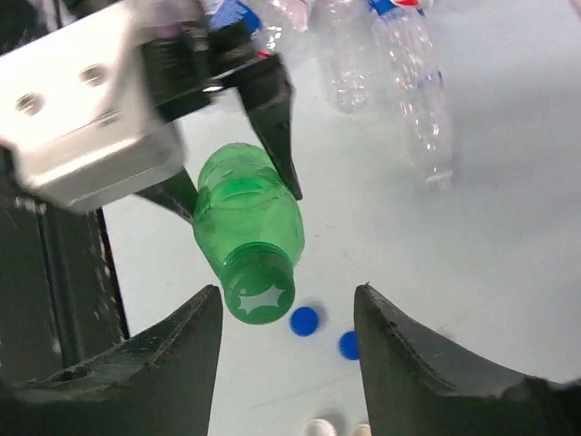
Input: With view-space z negative in front of the camera, would the white bottle cap at (318, 432) or the green bottle at (248, 219) have a z of smaller magnitude? Answer the green bottle at (248, 219) or the white bottle cap at (318, 432).
Output: The green bottle
Input: If you ran a tape measure from the lens to each object, which of the white bottle cap at (318, 432) or the green cap at (257, 274) would give the larger reading?
Output: The white bottle cap
